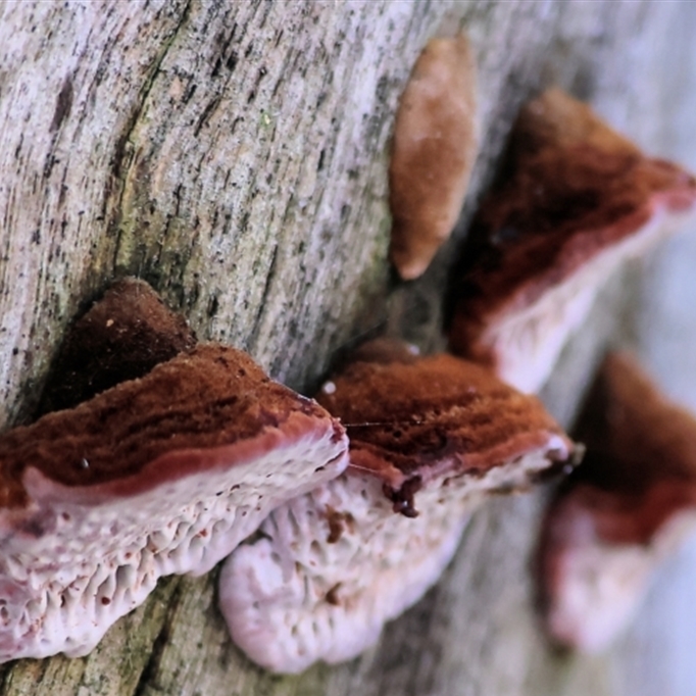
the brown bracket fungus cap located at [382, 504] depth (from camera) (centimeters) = 6.2
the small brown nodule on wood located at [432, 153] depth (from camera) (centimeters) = 6.8
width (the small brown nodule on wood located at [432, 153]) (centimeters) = 0.4
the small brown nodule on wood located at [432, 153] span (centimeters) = 1.2
